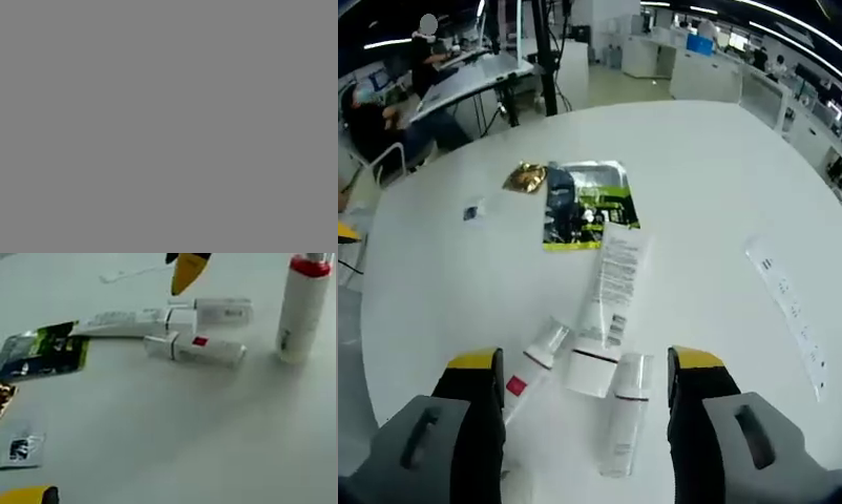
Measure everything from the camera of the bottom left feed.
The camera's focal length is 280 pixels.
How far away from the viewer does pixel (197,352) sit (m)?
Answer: 0.32m
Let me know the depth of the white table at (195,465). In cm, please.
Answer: 24cm
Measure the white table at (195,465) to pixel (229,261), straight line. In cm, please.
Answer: 50cm
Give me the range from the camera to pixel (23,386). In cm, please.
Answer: 33cm
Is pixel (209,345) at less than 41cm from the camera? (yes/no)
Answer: yes
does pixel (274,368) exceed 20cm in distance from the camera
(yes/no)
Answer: yes
